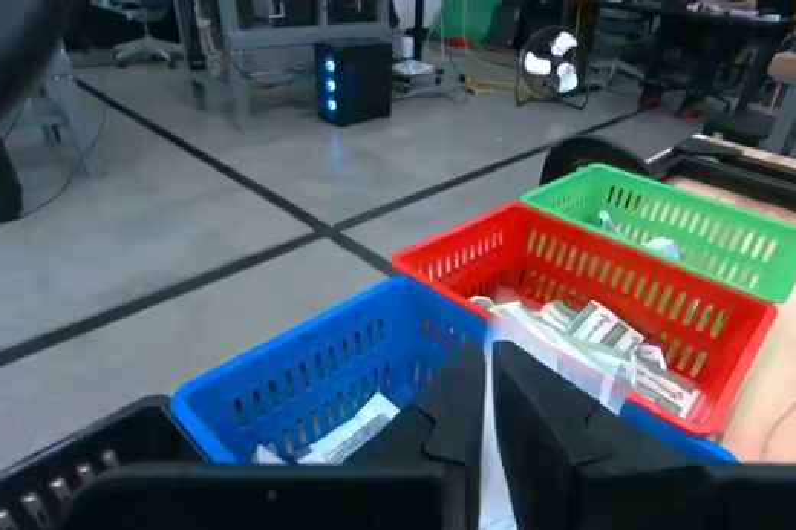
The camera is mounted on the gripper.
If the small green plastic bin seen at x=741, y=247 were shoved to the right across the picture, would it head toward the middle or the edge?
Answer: the edge
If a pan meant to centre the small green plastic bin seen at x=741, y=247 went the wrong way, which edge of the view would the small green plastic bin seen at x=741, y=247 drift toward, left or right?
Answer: right
